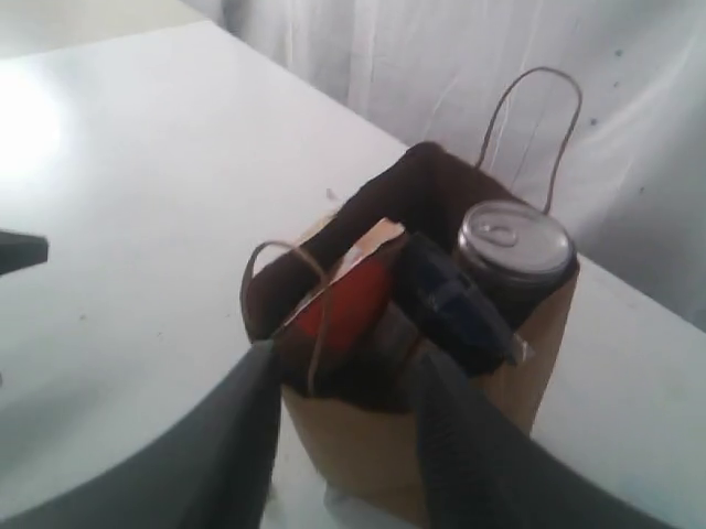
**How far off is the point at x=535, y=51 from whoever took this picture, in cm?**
80.8 centimetres from the camera.

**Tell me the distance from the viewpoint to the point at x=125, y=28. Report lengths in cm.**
Looks like 122.9 centimetres.

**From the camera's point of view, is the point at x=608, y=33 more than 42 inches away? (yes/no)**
no

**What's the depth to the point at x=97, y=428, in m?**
Depth: 0.523 metres.

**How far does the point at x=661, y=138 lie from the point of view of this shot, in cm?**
The point at x=661, y=138 sits about 73.1 centimetres away.

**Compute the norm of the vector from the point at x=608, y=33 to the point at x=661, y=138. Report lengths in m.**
That's roughly 0.156 metres.

